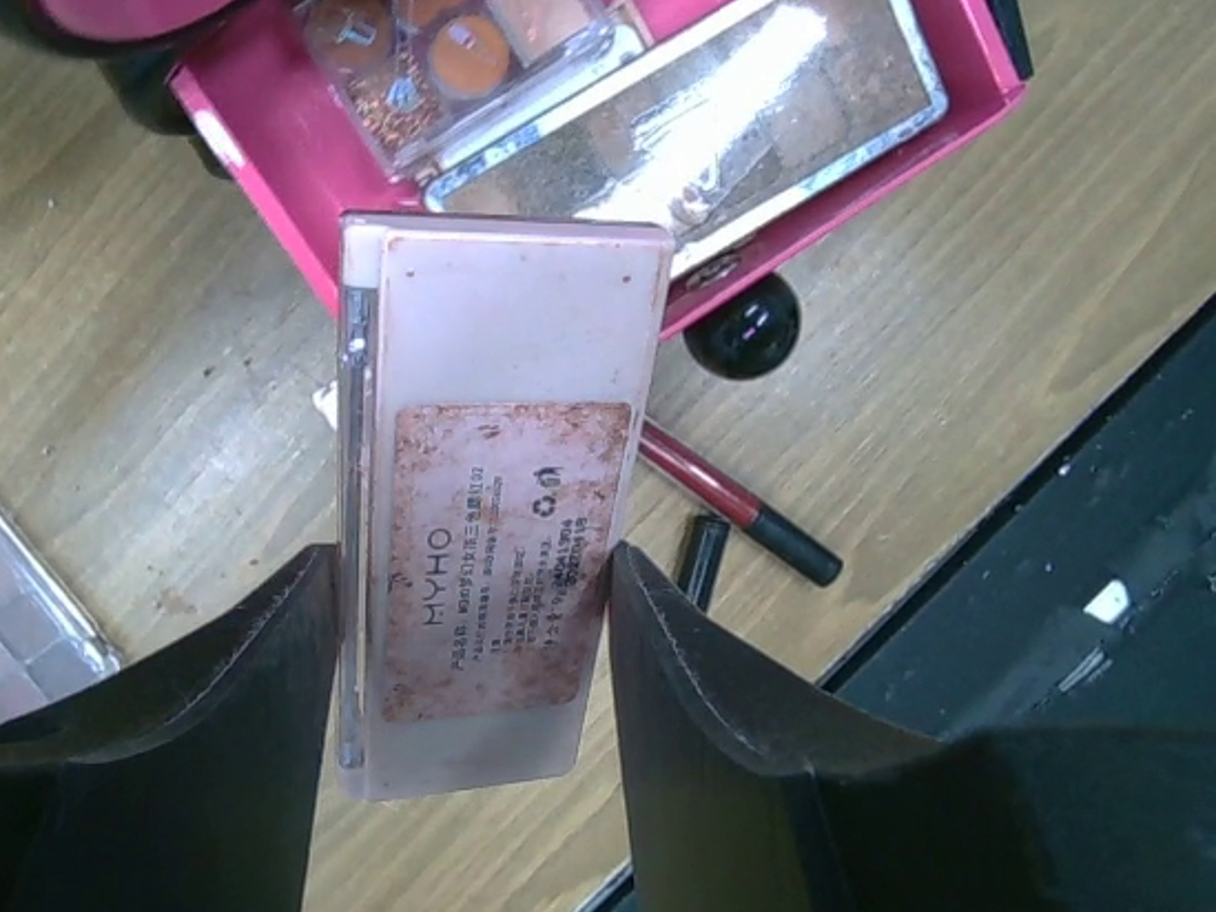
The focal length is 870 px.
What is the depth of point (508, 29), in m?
0.209
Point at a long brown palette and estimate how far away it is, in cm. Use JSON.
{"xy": [729, 102], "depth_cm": 21.3}
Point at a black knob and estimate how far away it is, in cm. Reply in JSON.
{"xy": [747, 330], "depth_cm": 22.0}
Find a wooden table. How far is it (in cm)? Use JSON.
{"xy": [131, 313], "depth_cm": 29.7}
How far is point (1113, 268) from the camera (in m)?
0.312
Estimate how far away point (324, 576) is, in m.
0.127
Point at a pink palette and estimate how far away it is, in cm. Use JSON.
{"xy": [503, 423], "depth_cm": 12.6}
